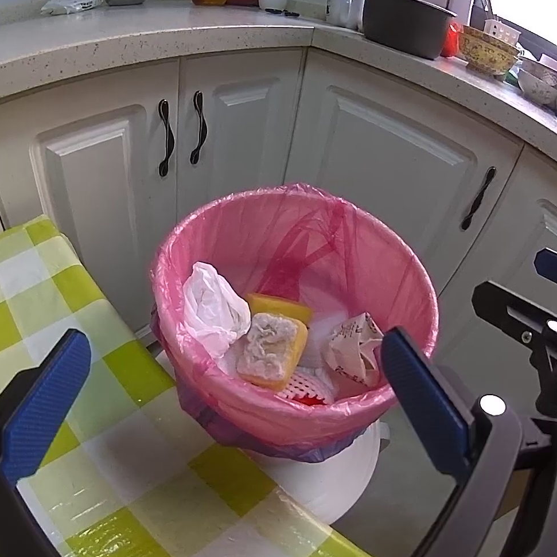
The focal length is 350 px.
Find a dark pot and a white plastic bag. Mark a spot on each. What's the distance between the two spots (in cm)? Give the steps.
Dark pot: pixel (401, 23), depth ≈ 48.1 cm
White plastic bag: pixel (216, 315), depth ≈ 27.8 cm
Gap in the image plane ≈ 52.2 cm
Depth gap = 48.1 - 27.8 = 20.3 cm
Total distance = √(gap in the image plane² + depth gap²) = √(52.2² + 20.3²) = 56.0 cm
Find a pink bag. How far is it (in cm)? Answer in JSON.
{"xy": [299, 242], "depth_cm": 39.3}
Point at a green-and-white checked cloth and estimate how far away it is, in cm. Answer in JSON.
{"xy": [143, 504], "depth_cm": 18.7}
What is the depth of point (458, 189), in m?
0.528
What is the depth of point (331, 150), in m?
0.702
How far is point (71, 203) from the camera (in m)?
0.463
